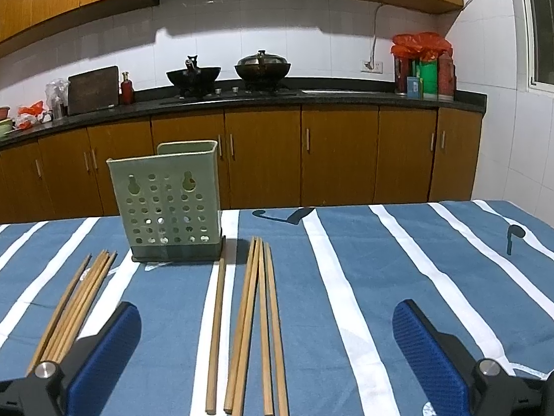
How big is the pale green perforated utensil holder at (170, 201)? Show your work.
Actual size ≈ 15.5 cm
Edges: (162, 144), (167, 261)
Size in the image = √((167 − 162)² + (261 − 144)²) = 117 px
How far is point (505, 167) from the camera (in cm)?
133.9
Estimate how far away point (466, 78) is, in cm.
155.0
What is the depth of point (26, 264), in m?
0.37
